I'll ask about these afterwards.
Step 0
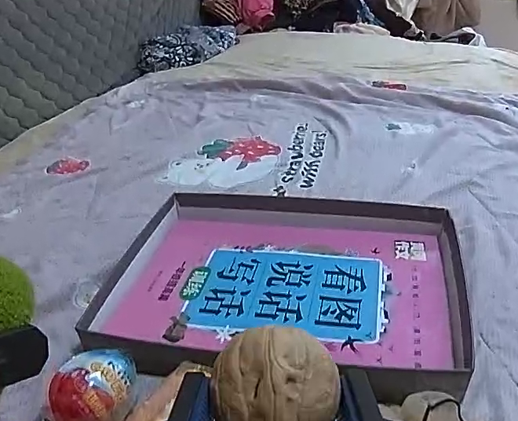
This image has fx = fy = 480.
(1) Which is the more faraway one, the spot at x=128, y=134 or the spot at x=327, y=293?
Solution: the spot at x=128, y=134
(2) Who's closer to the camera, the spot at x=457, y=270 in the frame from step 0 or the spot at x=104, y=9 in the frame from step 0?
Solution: the spot at x=457, y=270 in the frame from step 0
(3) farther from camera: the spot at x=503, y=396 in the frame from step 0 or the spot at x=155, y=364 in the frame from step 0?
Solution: the spot at x=155, y=364 in the frame from step 0
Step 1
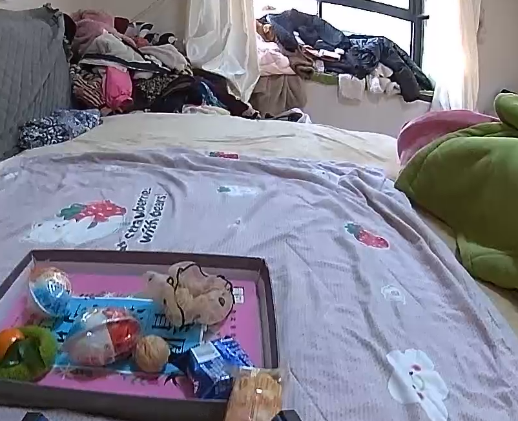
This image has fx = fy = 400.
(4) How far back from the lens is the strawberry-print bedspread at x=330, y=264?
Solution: 536 mm
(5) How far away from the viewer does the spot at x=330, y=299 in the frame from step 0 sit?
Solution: 408 mm
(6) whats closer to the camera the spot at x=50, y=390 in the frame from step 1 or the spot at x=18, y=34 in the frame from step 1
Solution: the spot at x=50, y=390 in the frame from step 1
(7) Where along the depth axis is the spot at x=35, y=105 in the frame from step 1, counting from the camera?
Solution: 1340 mm
